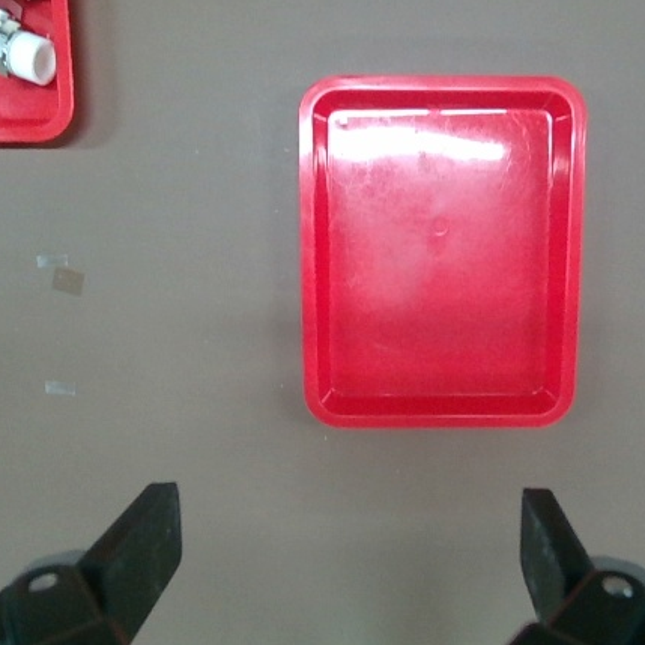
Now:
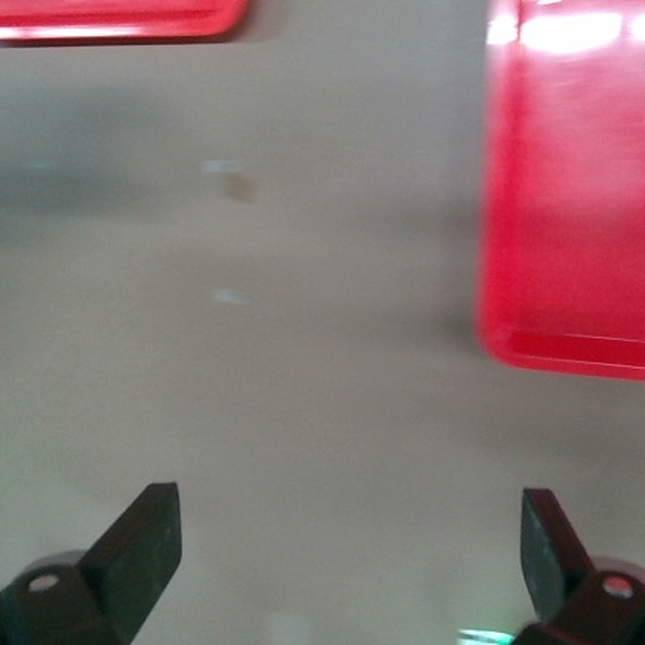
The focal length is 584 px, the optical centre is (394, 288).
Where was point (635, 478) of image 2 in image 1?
[453, 518]
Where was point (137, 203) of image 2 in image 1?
out of view
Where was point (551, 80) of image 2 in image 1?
[350, 182]
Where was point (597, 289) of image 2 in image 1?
[403, 353]
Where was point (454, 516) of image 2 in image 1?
[298, 584]
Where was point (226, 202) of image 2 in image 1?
[55, 295]
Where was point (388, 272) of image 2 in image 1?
[220, 353]
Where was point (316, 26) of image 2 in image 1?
[144, 136]
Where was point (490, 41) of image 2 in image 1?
[299, 151]
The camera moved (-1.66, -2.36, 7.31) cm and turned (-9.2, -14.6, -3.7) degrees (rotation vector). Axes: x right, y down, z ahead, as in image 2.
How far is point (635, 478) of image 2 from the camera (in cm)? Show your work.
Match in image 1: (453, 518)
Lens distortion: small
Without the rotation = (453, 518) rotated by (9.2, 14.6, 3.7) degrees = (591, 433)
Parallax in y = 433 - 478 = -45 px
Pixels from centre = 433 - 288 = 145 px
Depth = (focal length · move down - pixels from centre · move ahead) / parallax = (584 · (-2.36) - 145 · 7.31) / (-45) = (-1378.24 - 1059.95) / (-45) = -2438.19 / (-45) = 54.2 cm
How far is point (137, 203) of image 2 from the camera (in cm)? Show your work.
Match in image 1: out of view, so can't triangulate
Depth by eye ≈ 59.0 cm
